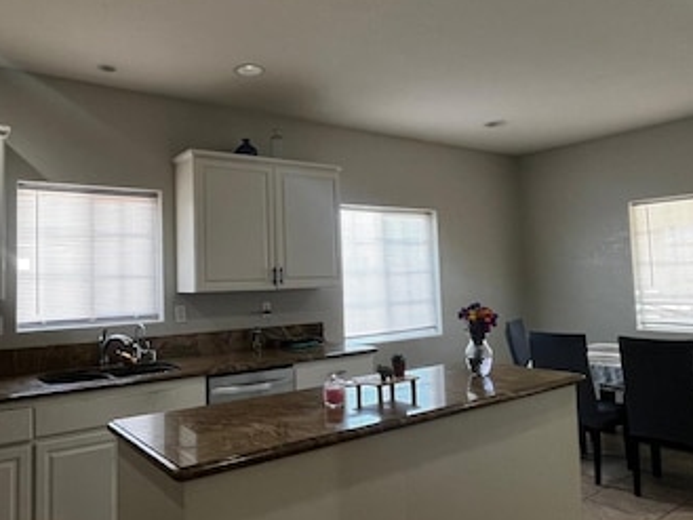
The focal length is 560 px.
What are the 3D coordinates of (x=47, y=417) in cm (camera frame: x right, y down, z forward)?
(-143, 75, 260)

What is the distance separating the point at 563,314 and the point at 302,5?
439cm

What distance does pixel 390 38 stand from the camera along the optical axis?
304cm

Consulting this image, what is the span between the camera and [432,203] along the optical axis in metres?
5.41

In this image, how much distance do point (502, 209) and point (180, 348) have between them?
12.5 ft

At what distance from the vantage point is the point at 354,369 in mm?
3860

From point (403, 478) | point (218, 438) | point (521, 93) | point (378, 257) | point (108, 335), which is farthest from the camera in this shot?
point (378, 257)

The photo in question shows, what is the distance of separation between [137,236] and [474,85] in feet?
8.15

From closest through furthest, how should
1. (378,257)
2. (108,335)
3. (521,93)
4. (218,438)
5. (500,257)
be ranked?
(218,438) < (108,335) < (521,93) < (378,257) < (500,257)

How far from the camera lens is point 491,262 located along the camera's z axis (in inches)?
233

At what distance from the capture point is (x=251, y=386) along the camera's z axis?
3.28 m

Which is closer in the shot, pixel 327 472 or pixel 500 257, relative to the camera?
pixel 327 472

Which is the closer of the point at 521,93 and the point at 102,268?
the point at 102,268

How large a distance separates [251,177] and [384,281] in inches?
70.6

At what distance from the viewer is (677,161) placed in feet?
16.5

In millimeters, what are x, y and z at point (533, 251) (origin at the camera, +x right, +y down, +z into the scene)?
(1933, -98, 6126)

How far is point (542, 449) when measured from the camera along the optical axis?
2.61 meters

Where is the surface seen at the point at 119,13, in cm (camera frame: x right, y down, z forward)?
(-108, -116, 253)

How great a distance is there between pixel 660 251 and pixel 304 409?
430 centimetres

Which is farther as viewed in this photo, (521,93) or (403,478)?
(521,93)

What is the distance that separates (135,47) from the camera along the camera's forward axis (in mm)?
2903

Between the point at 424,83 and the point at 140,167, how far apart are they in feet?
6.45

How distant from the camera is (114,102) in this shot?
3487 mm
